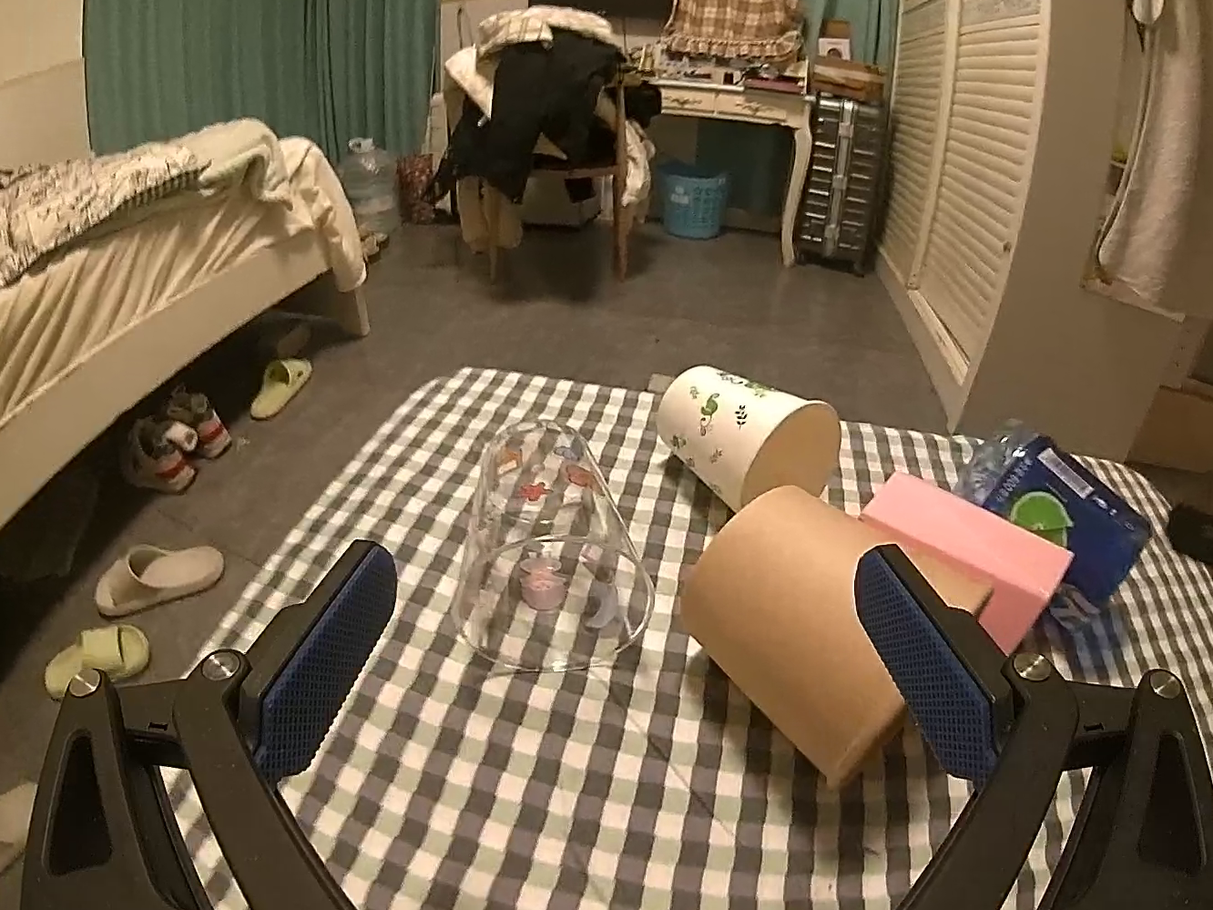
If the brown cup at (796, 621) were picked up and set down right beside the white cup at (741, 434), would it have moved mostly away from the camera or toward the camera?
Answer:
Away from the camera
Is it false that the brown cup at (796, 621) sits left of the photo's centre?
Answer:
Yes
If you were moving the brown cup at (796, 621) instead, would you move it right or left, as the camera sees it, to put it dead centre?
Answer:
Left
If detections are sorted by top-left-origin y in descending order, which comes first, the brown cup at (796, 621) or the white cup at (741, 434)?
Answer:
The brown cup
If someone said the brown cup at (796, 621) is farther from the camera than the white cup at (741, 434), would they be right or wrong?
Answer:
Wrong
